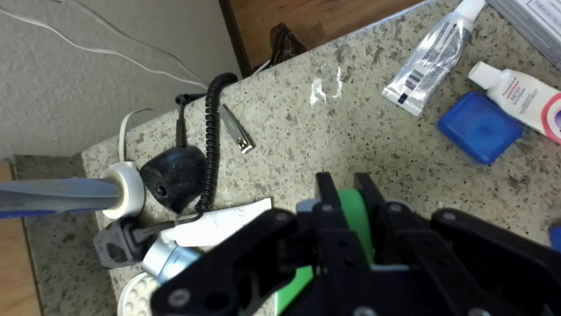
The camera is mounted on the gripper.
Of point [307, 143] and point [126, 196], point [307, 143] is lower.
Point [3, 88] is 61 mm above the countertop.
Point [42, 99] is 19 mm above the countertop.
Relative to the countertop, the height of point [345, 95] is 0 mm.
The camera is 303 mm above the countertop.
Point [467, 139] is 16 mm above the countertop.
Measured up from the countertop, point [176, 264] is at 21 mm.
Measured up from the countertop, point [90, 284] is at 27 mm.
